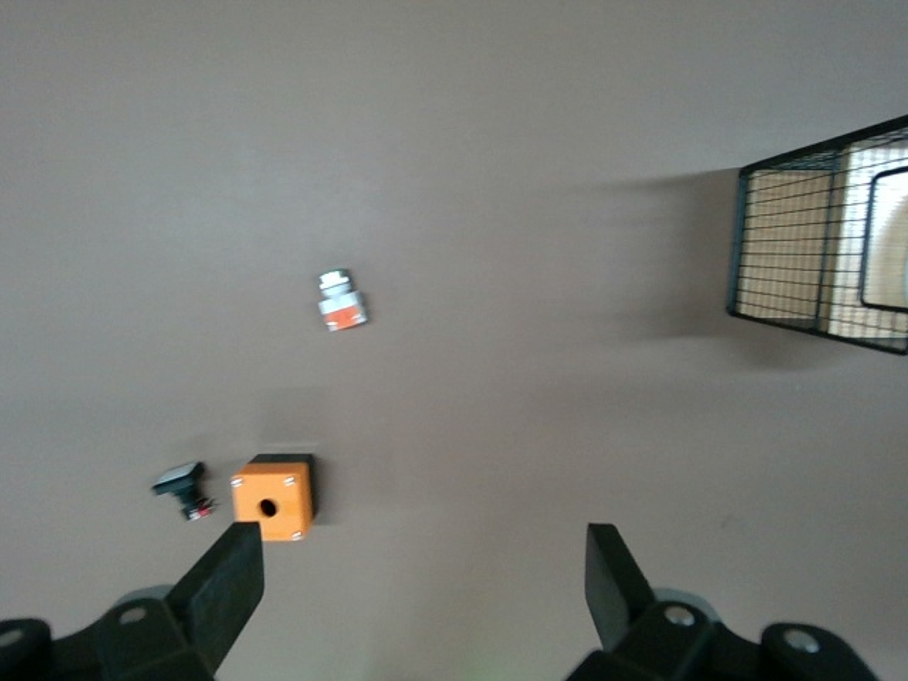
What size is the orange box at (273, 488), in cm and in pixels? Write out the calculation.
Physical size ≈ 9.4 cm
Edges: (273, 454), (273, 539)
Apparent size = 539 - 454 = 85 px
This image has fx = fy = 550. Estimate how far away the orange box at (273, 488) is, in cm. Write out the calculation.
Distance from the camera = focal length * physical size / apparent size = 550 * 9.4 / 85 = 60.8 cm
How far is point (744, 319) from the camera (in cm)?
58.1
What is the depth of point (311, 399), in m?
0.64
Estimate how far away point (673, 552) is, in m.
0.66
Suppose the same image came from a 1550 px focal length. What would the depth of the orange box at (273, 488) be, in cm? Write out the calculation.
Distance from the camera = focal length * physical size / apparent size = 1550 * 9.4 / 85 = 171.4 cm
